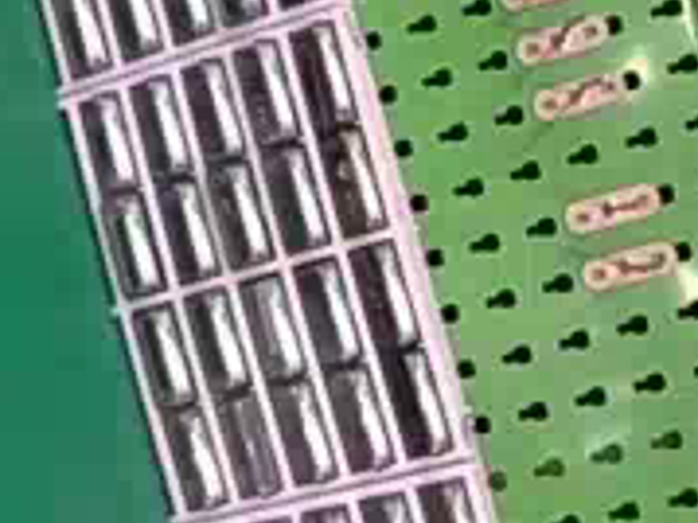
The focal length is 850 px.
- Which is at a greater distance from the camera, the spot at pixel 504,349 or the spot at pixel 267,232?
- the spot at pixel 504,349
- What's the additional depth of the spot at pixel 465,189 compared with the spot at pixel 243,208? Round it.
- 14 cm
- What distance is the spot at pixel 633,263 from the camera at? Round it.
- 72 cm
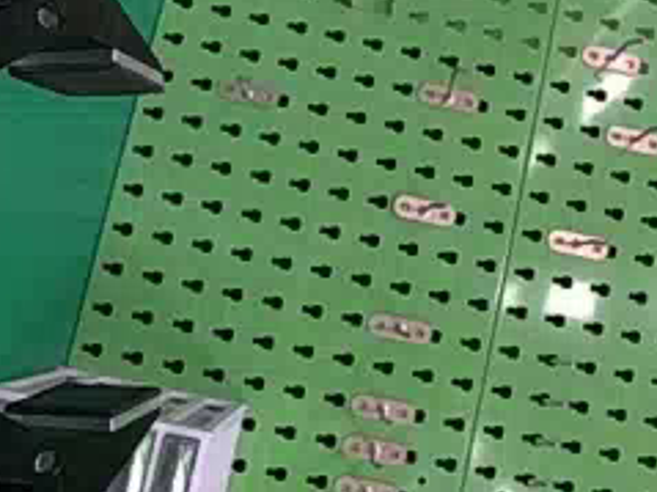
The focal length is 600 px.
- What's the additional depth of the spot at pixel 421,424 compared with the spot at pixel 4,254? Round it.
- 12 cm
- What distance is the spot at pixel 237,229 from the camera at? Round it.
- 76 cm
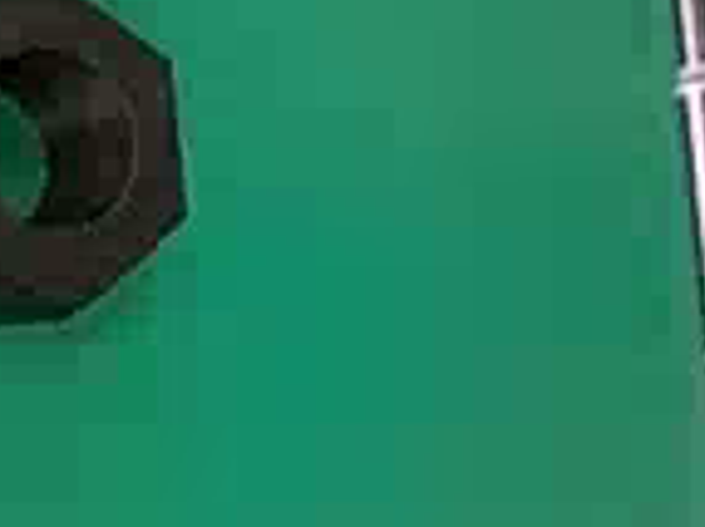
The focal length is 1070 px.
- What distance is the spot at pixel 431,509 from the camera at? Round it.
- 46 cm
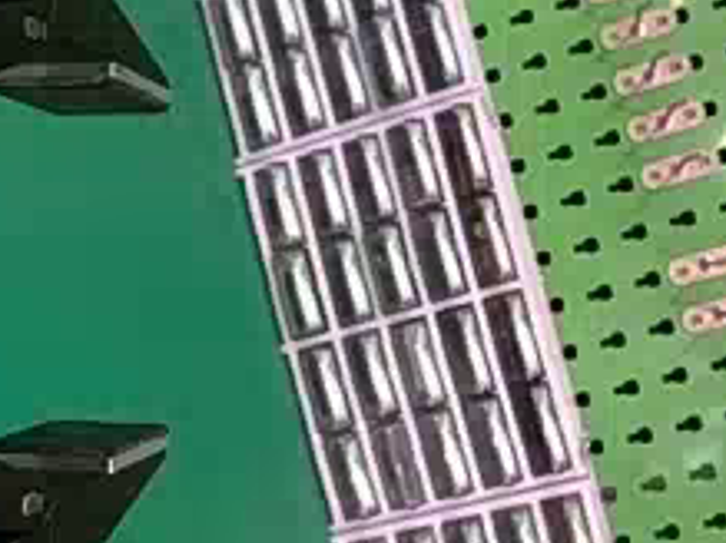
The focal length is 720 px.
- What distance is the spot at pixel 389,236 from the camera at? Round it.
- 61 cm
